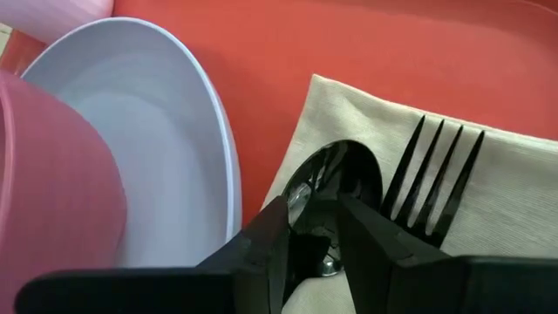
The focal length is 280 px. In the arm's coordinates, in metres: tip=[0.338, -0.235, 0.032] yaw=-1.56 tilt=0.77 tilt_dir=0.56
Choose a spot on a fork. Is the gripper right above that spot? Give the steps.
Fork: at (426, 215)
Spot straight below the gripper: (324, 209)
Offset right in the picture ≈ 0.039 m
Offset up in the picture ≈ -0.002 m
Picture right, in the arm's axes = (cos(yaw), sin(yaw)) = (cos(-1.56), sin(-1.56)) = (0.011, -1.000)
Picture up, in the arm's axes = (-sin(yaw), cos(yaw)) = (1.000, 0.011)
Move = offset right · picture right + offset up · picture up = 0.039 · (0.011, -1.000) + (-0.002) · (1.000, 0.011) = (-0.002, -0.039) m
Goal = tip + move = (0.338, -0.235) + (-0.002, -0.039) = (0.336, -0.274) m
Length of the move = √((-0.002)² + (-0.039)²) = 0.039 m
Lined up (within 0.02 m)? 0.039 ≥ 0.02, so no
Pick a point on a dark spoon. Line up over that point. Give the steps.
Dark spoon: at (336, 174)
Spot straight below the gripper: (324, 209)
Offset right in the picture ≈ 0.005 m
Offset up in the picture ≈ 0.015 m
Picture right, in the arm's axes = (cos(yaw), sin(yaw)) = (cos(-1.56), sin(-1.56)) = (0.011, -1.000)
Picture up, in the arm's axes = (-sin(yaw), cos(yaw)) = (1.000, 0.011)
Move = offset right · picture right + offset up · picture up = 0.005 · (0.011, -1.000) + 0.015 · (1.000, 0.011) = (0.015, -0.005) m
Goal = tip + move = (0.338, -0.235) + (0.015, -0.005) = (0.353, -0.240) m
Length of the move = √(0.015² + (-0.005)²) = 0.016 m
Lined up before moving (within 0.02 m)? 0.016 < 0.02, so yes
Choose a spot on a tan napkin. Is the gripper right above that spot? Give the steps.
Tan napkin: at (515, 201)
Spot straight below the gripper: (324, 209)
Offset right in the picture ≈ 0.068 m
Offset up in the picture ≈ 0.000 m
Picture right, in the arm's axes = (cos(yaw), sin(yaw)) = (cos(-1.56), sin(-1.56)) = (0.011, -1.000)
Picture up, in the arm's axes = (-sin(yaw), cos(yaw)) = (1.000, 0.011)
Move = offset right · picture right + offset up · picture up = 0.068 · (0.011, -1.000) + 0.000 · (1.000, 0.011) = (0.001, -0.068) m
Goal = tip + move = (0.338, -0.235) + (0.001, -0.068) = (0.339, -0.303) m
Length of the move = √(0.001² + (-0.068)²) = 0.068 m
Lined up (within 0.02 m)? 0.068 ≥ 0.02, so no
